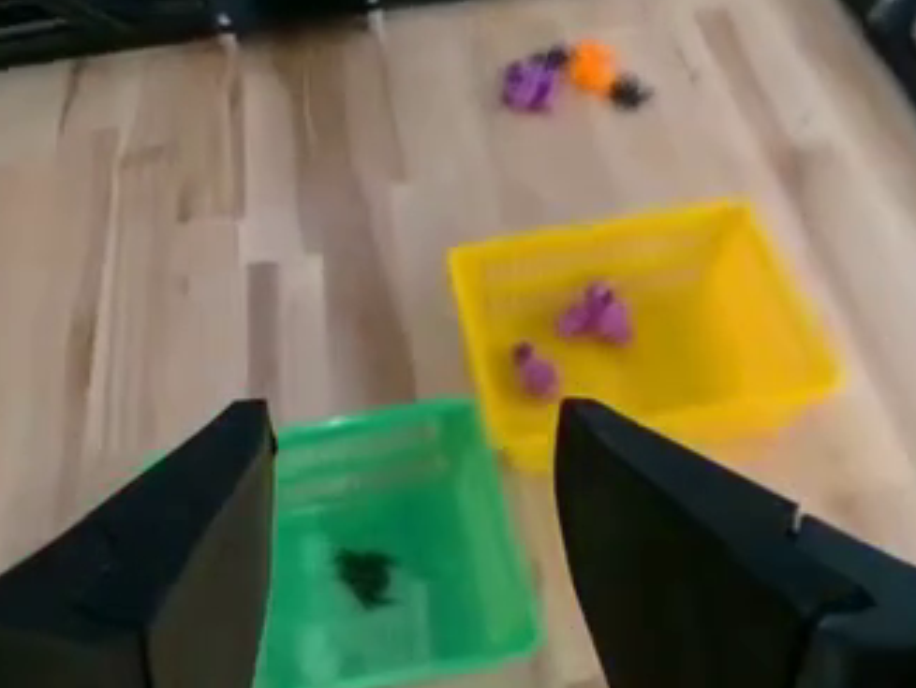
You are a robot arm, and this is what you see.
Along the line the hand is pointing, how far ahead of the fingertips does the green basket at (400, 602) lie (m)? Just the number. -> 0.23
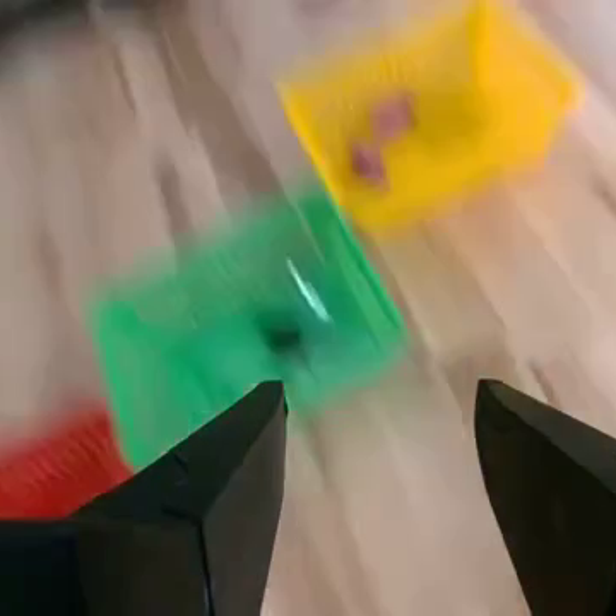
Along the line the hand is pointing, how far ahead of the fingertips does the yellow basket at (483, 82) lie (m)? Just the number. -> 0.33
